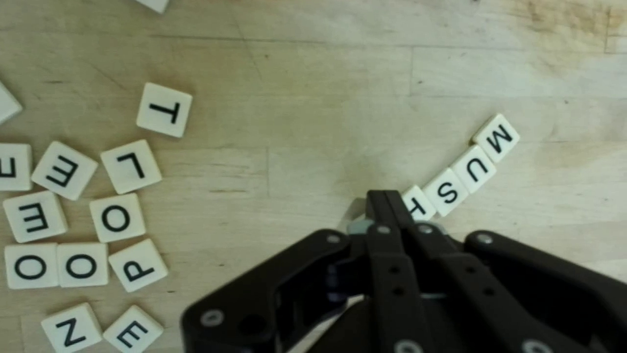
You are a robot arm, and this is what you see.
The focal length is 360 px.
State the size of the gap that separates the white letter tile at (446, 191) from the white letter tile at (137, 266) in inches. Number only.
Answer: 5
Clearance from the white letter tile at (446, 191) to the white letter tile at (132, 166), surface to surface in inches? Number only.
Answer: 5
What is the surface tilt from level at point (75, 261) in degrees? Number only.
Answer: 0
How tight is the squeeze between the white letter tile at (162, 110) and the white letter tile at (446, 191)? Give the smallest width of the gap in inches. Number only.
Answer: 5
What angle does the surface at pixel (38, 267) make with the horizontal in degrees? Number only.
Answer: 1
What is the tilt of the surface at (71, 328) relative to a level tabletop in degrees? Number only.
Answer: 1
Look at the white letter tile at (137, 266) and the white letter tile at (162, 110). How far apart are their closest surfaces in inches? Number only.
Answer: 2
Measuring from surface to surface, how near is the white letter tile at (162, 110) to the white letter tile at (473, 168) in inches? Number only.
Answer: 5
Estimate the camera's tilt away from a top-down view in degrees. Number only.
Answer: 14
